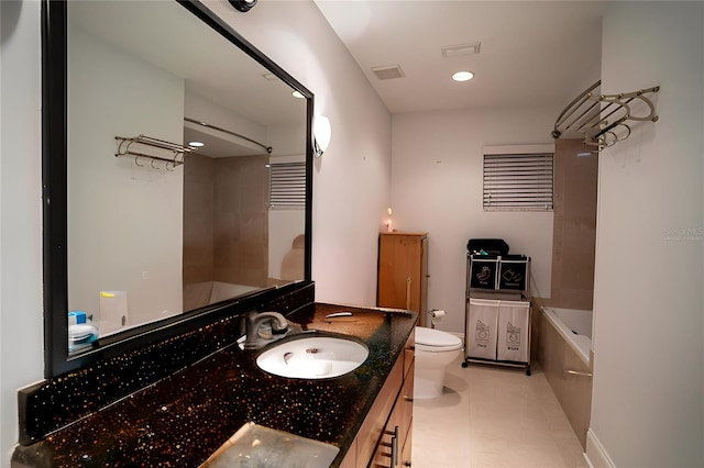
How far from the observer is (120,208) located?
0.95 meters

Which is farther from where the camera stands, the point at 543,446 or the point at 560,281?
the point at 560,281

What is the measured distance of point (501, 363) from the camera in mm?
3361

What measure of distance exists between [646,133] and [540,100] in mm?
2166

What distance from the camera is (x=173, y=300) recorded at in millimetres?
1120

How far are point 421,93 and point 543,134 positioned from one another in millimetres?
1329

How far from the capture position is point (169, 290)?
1108 millimetres

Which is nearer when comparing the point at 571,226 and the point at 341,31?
the point at 341,31

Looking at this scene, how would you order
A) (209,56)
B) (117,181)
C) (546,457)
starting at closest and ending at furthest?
(117,181) → (209,56) → (546,457)

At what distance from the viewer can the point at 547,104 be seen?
3598 mm

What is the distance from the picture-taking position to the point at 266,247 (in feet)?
5.29

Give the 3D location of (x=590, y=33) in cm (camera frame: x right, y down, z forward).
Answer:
(148, -125, 225)

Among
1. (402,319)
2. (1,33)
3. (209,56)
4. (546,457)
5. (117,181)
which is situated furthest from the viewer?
(546,457)

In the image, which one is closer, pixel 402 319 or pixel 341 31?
pixel 402 319

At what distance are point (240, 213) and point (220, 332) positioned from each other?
1.49ft

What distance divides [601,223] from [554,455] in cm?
138

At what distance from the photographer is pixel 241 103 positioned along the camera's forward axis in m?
1.46

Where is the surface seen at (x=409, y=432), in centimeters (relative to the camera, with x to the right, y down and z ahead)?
(27, 94, 172)

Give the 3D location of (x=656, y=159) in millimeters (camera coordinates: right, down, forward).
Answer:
(1258, -307, 1500)

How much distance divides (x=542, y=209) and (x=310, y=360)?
10.3 ft

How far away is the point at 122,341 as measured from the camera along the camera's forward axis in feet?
3.00

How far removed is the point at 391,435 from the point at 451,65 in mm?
2567

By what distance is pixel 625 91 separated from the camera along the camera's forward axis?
1.78 m
